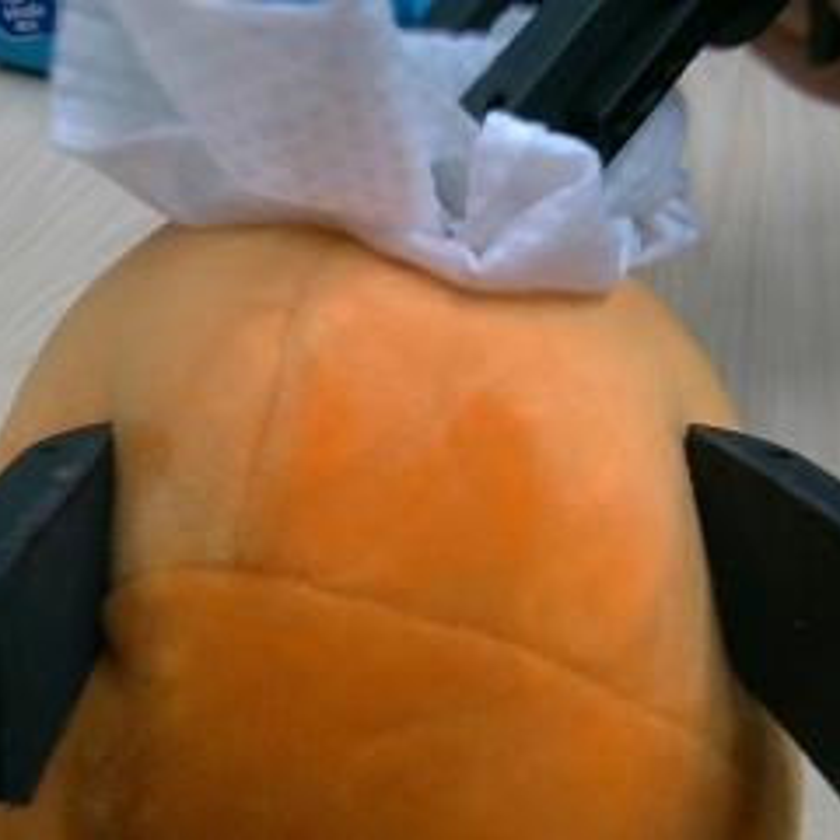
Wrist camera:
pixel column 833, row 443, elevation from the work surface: 0mm
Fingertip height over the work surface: 63mm
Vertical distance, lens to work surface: 153mm
